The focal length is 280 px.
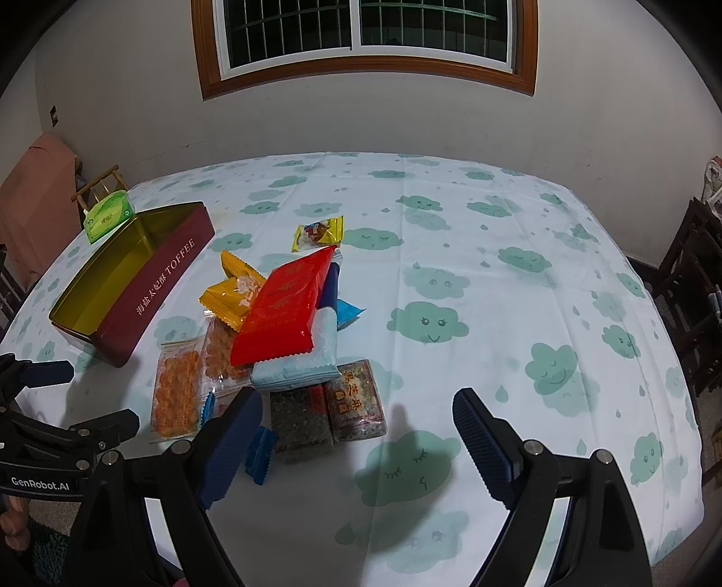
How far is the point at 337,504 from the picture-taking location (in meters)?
0.14

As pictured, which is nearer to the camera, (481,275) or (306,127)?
(481,275)

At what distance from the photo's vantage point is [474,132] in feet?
3.08

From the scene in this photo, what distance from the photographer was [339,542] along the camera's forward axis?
0.12 m

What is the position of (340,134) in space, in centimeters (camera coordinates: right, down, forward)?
(-6.5, -79.7, 105.8)

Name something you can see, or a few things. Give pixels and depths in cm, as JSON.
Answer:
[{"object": "pale blue packet", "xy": [299, 368], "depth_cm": 14.7}]

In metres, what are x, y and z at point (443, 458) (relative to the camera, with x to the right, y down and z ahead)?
(0.056, 0.094, 0.154)

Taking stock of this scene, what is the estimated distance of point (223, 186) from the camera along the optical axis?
47.3 centimetres

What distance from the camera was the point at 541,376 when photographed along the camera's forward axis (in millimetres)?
185

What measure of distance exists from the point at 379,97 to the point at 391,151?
26.4 cm

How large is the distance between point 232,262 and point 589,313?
0.36 m

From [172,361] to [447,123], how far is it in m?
1.25

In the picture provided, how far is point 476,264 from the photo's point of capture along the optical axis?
0.907 feet

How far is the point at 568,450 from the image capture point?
0.14 metres

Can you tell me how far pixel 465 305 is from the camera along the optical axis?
24.0cm

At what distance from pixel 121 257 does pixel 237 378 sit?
355mm

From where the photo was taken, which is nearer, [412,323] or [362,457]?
[362,457]

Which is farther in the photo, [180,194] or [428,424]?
[180,194]
